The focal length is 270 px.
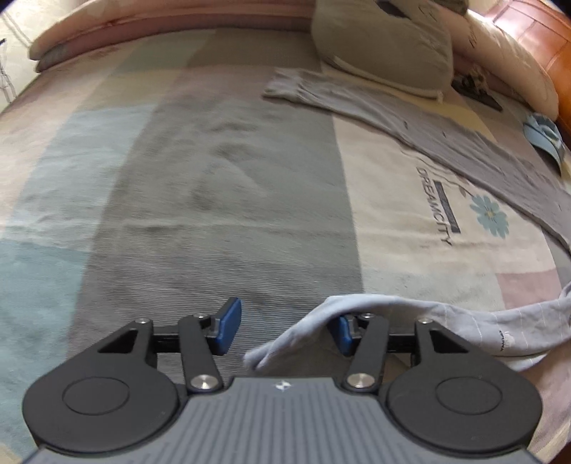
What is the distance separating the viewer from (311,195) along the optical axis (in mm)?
240

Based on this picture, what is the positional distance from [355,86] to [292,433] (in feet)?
1.416

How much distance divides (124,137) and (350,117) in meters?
0.289

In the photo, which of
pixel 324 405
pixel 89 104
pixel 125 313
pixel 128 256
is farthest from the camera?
pixel 89 104

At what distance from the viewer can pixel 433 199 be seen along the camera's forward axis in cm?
26.0

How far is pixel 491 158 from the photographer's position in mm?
327

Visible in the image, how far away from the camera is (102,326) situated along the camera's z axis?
0.542 feet

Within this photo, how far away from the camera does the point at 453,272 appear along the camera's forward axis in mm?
214

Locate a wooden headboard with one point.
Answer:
(535, 32)

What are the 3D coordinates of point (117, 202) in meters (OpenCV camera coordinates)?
(-0.160, -0.037, 0.221)

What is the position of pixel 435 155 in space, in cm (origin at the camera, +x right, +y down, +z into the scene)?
(20.3, -11.3, 29.8)

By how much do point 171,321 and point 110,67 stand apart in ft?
1.838

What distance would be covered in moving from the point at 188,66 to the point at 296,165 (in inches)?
12.28

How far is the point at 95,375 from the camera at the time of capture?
0.053 m

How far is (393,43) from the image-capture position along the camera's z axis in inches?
13.56

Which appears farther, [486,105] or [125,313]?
[486,105]

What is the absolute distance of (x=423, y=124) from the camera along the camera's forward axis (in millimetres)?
338
